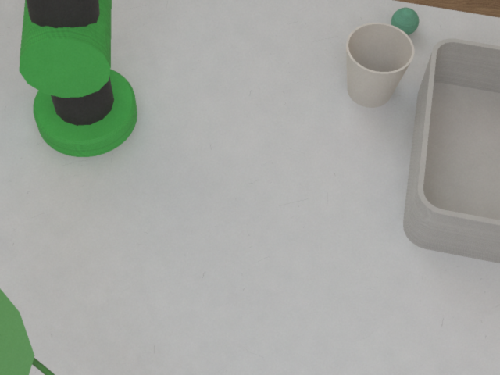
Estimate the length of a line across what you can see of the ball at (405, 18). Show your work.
Physical span ≈ 3.8 cm
Opposite edges: (395, 12), (417, 27)
Span in the image = √((417 - 395)² + (27 - 12)²) = 27 px
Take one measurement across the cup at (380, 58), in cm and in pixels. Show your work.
Physical span ≈ 11.0 cm
Opposite edges: (380, 23), (380, 105)
Span in the image = 105 - 23 = 82 px
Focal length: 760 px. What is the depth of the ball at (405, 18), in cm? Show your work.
Depth = focal length · physical span / span in the image = 760 · 3.8 / 27 = 107.0 cm
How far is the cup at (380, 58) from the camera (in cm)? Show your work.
Depth = focal length · physical span / span in the image = 760 · 11.0 / 82 = 102.0 cm
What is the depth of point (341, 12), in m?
1.14
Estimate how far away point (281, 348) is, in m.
0.86
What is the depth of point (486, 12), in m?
2.14
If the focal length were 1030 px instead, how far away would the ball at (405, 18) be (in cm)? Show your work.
Depth = focal length · physical span / span in the image = 1030 · 3.8 / 27 = 145.0 cm
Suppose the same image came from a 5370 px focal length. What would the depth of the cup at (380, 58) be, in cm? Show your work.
Depth = focal length · physical span / span in the image = 5370 · 11.0 / 82 = 720.4 cm
